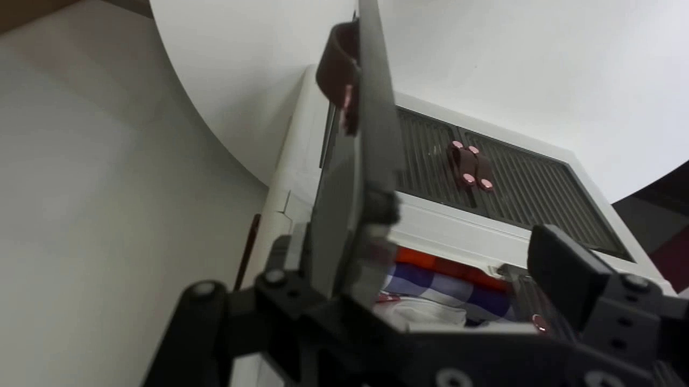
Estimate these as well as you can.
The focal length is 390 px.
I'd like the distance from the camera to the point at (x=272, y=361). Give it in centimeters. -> 11.4 centimetres
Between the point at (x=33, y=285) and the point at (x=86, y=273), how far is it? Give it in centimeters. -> 6.2 centimetres
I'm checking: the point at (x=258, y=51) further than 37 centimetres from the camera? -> yes
